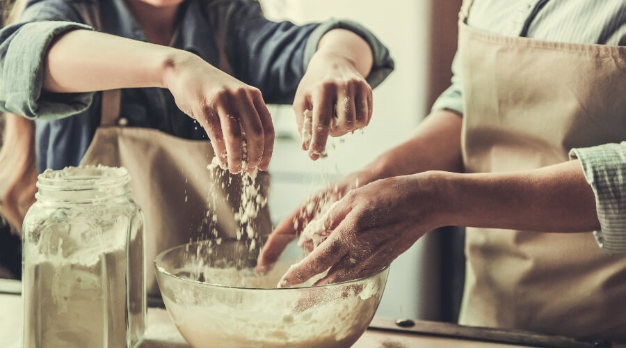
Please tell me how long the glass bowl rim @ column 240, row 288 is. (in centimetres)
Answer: approximately 25.0 cm
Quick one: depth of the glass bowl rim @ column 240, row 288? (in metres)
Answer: approximately 0.872 m
